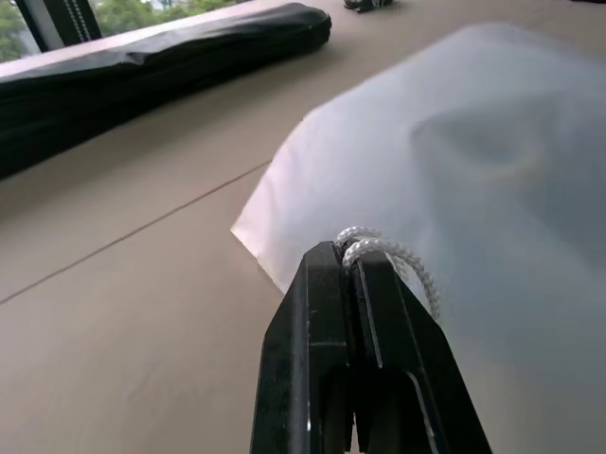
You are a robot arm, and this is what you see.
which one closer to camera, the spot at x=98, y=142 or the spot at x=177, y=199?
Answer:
the spot at x=177, y=199
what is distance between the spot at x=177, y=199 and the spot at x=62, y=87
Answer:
14.1 centimeters
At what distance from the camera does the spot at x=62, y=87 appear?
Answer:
27.5 centimeters
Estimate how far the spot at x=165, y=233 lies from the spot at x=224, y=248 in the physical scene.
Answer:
4.1 centimeters
